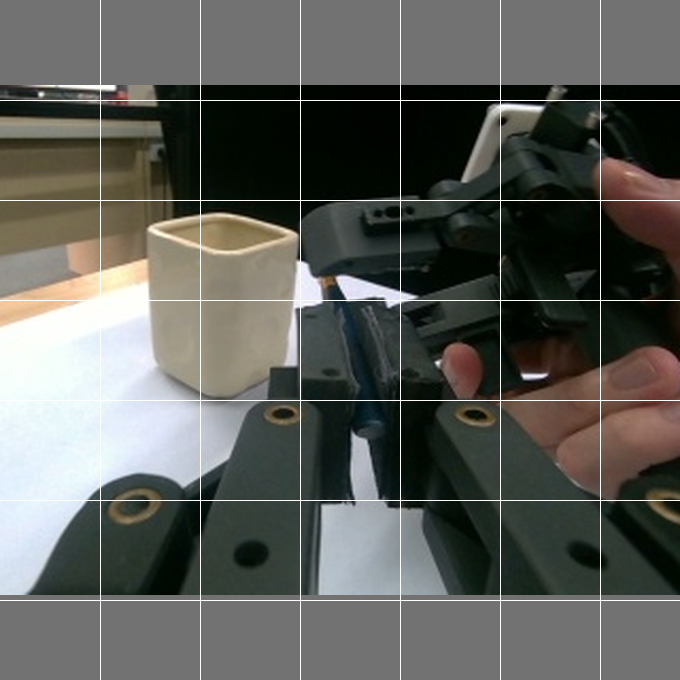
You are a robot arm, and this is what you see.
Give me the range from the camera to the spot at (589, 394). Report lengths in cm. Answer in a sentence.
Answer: I'd say 15.4 cm.
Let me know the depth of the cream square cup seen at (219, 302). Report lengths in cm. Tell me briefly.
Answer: About 27.7 cm.
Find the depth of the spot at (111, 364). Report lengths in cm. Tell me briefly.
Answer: Close to 33.7 cm.
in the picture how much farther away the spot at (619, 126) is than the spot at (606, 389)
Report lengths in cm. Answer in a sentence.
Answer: My estimate is 3.6 cm.
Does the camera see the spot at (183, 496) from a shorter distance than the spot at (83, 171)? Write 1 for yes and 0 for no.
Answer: 1
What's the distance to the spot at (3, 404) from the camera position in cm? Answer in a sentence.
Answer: It's roughly 28.1 cm from the lens.
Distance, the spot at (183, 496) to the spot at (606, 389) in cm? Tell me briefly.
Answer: Looks like 13.8 cm.
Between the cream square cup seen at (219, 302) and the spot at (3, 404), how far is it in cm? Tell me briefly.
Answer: About 15.8 cm.
